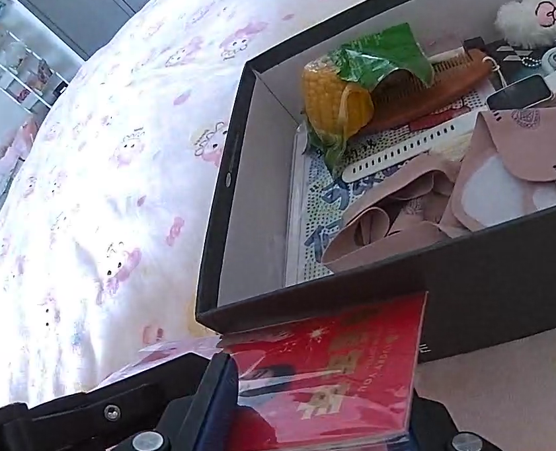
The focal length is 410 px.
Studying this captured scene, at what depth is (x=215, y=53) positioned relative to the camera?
0.648 metres

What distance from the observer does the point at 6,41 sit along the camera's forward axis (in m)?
2.078

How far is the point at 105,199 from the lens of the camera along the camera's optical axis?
598 millimetres

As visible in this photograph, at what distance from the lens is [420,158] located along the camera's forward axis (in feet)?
0.840

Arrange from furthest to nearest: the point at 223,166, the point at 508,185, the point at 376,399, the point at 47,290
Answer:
the point at 47,290
the point at 223,166
the point at 508,185
the point at 376,399

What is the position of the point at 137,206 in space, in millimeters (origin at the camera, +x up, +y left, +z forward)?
(28, 190, 529)

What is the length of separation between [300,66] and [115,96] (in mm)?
654

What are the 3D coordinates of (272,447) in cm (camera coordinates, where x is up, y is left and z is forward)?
(-5.6, 0.2, 9.3)

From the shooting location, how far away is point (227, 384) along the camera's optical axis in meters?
0.105

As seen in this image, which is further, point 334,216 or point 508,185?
point 334,216

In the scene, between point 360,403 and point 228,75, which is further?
point 228,75

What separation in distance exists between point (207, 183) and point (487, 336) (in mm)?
345

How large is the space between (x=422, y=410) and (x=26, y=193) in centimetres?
107.7

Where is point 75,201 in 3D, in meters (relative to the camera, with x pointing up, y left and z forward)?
(0.048, 0.364, 0.671)

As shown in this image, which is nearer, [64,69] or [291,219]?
[291,219]

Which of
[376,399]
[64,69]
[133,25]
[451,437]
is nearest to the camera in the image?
[451,437]

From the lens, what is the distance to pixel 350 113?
0.297 metres

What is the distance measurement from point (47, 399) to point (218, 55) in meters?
0.576

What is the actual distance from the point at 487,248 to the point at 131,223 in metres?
0.462

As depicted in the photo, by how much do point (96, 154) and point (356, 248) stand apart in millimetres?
643

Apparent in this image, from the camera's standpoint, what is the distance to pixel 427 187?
0.243 m

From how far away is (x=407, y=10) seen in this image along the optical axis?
0.982 feet

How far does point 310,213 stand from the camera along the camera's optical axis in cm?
31.5
